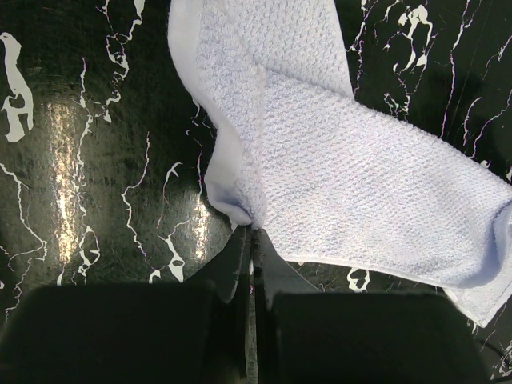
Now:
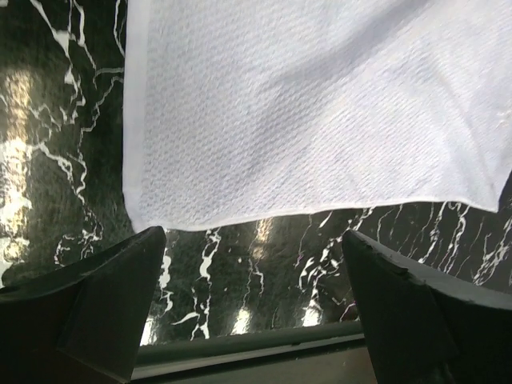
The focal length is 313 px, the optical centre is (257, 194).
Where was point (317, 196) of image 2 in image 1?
hidden
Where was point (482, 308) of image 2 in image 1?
on the gripper
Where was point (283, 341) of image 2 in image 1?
out of view
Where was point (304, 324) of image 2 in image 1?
out of view
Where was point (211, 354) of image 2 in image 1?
out of view
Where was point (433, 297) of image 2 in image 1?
on the gripper
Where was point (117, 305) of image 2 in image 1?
on the gripper
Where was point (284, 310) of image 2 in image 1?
out of view
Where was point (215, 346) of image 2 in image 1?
out of view
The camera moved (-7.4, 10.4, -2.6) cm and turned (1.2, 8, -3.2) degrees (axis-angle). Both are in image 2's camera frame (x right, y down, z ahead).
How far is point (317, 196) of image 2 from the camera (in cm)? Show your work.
Same point in image 1: hidden, so can't triangulate
Depth ≈ 28.5 cm
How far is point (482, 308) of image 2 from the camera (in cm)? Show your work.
Same point in image 1: it moves with the camera, so can't triangulate
Depth ≈ 5.8 cm
